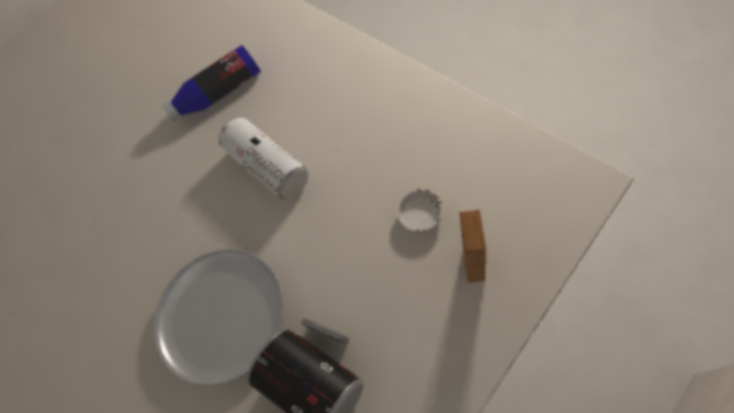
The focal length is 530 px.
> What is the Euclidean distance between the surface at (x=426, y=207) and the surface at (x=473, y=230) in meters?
0.16m.
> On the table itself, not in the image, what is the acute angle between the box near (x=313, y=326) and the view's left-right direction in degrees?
25°.
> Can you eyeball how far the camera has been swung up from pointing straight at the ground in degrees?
26°.
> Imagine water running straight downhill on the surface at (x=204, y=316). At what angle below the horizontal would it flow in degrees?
0°.
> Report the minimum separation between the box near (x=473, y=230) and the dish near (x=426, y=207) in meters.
0.04m.
